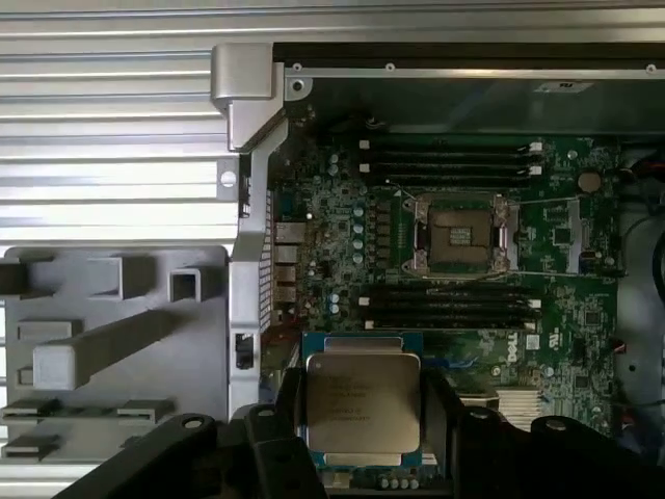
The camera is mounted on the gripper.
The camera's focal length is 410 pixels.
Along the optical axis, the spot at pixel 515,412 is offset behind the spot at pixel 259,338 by 13.9 cm.
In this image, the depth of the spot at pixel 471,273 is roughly 37.0 cm.
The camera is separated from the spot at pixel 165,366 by 39.2 cm.
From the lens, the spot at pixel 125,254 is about 39.1 cm away.
